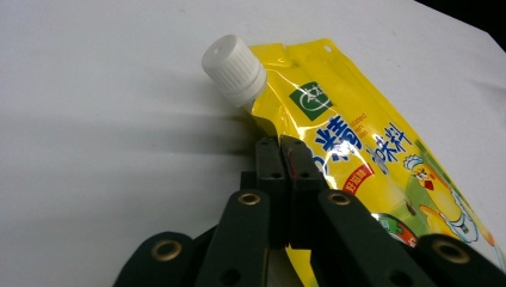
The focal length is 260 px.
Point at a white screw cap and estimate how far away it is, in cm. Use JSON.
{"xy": [233, 66], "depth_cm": 9.4}
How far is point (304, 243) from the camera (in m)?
0.081
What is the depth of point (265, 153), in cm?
9.5
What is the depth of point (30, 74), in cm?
10.4
